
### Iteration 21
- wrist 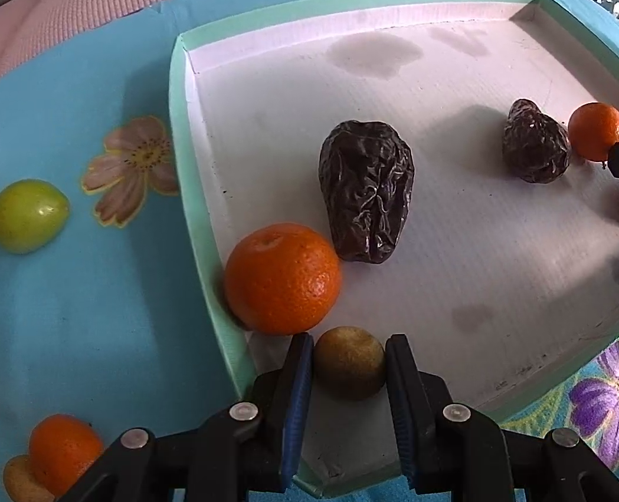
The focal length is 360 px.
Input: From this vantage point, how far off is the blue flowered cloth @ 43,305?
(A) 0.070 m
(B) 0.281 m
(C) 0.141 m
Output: C
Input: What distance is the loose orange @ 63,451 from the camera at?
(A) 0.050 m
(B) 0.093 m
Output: B
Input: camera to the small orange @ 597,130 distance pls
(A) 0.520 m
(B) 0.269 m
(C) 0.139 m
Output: C
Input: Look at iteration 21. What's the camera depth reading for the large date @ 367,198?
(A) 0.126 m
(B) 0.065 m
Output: A
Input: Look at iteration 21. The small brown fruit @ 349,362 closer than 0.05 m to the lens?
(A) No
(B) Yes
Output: A

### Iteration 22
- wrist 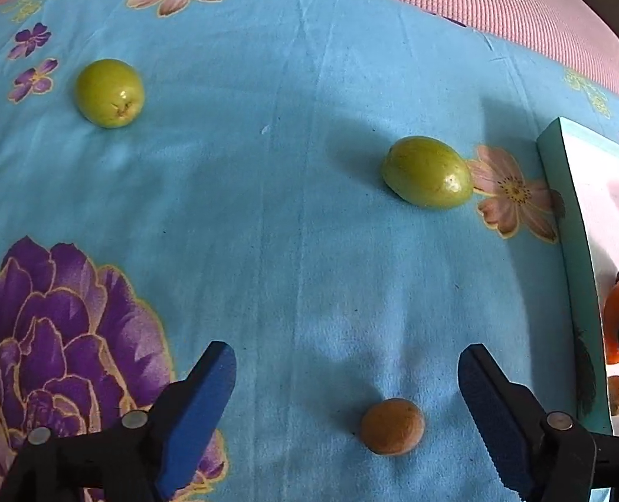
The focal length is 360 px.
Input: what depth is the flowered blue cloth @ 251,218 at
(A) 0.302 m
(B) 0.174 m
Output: B
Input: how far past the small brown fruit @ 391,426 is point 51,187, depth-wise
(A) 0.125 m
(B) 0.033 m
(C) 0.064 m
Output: B
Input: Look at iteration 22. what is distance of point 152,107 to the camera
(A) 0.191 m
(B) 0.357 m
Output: A

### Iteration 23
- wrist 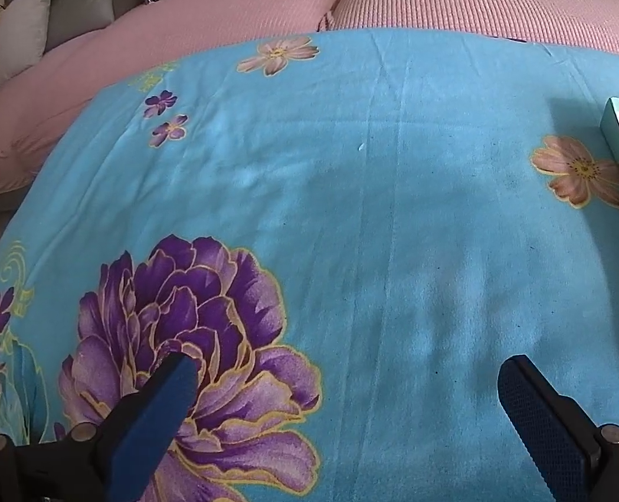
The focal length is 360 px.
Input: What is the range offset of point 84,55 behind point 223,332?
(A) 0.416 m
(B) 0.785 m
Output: A
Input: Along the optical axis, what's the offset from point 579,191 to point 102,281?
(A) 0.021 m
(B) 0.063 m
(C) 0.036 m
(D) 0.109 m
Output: C
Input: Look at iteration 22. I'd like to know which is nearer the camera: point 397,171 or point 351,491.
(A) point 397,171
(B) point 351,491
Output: B
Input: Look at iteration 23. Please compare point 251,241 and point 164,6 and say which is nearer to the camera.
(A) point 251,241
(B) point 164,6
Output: A
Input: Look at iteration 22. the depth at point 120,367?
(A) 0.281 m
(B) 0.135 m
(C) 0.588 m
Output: B
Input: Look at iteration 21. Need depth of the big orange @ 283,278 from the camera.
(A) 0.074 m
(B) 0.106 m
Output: B
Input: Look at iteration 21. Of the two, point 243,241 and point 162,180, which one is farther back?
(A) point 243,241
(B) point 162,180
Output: B
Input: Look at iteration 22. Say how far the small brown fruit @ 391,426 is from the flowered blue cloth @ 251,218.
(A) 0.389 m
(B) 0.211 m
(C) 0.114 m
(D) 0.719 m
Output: C
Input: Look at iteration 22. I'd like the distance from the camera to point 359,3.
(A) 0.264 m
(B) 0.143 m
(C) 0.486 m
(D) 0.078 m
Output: A
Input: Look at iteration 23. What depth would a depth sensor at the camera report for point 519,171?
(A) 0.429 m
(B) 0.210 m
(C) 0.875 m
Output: B
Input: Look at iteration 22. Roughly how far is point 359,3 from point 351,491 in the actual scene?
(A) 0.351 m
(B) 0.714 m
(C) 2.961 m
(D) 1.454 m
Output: A
